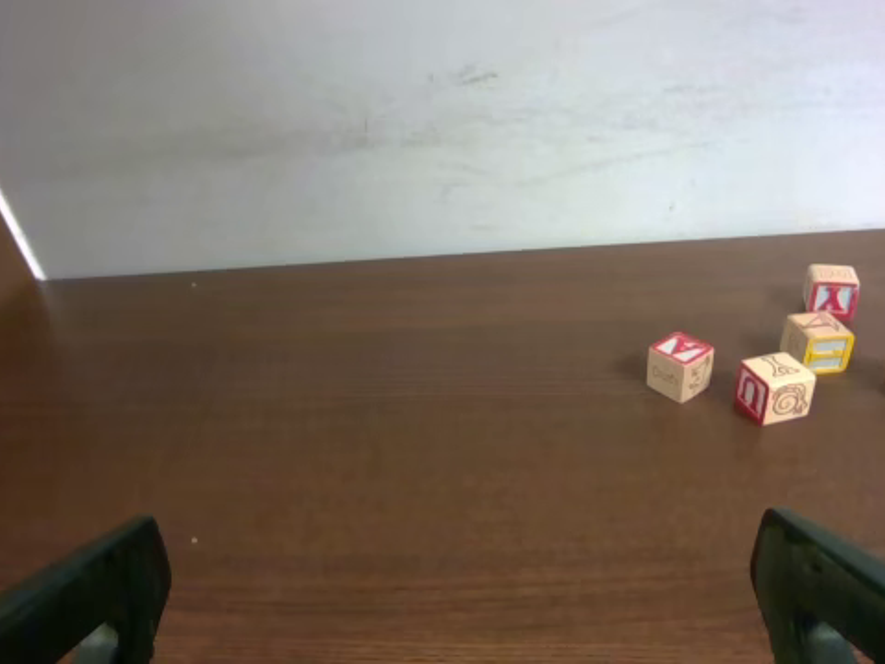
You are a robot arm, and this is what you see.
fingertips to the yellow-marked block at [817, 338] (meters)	0.369
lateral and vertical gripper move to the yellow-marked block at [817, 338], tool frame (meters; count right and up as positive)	[0.228, -0.099]
